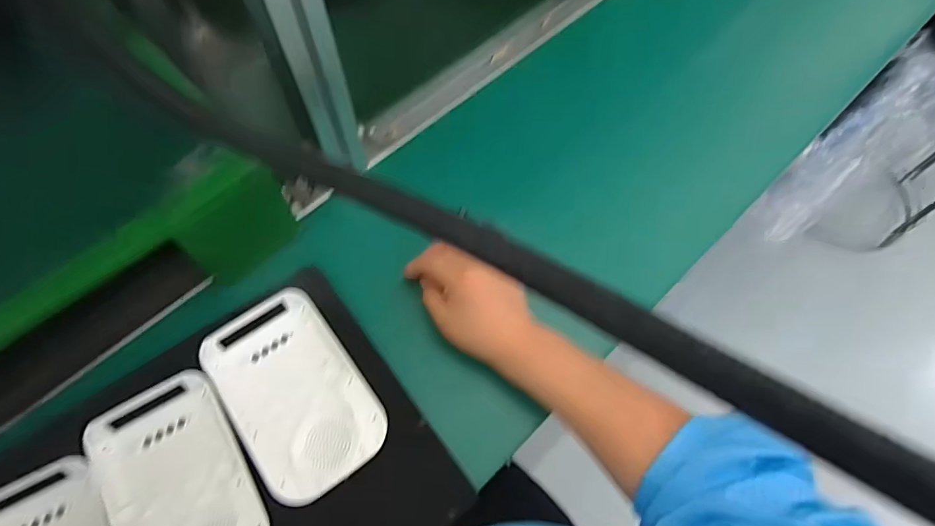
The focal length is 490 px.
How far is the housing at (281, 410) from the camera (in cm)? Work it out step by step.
Endpoints: (240, 314), (343, 481)
Real size ≈ 16.1 cm
Apparent size = √((343 - 240)² + (481 - 314)²) = 196 px
Distance from the camera = focal length × real size / apparent size = 490 × 16.1 / 196 = 40.3 cm
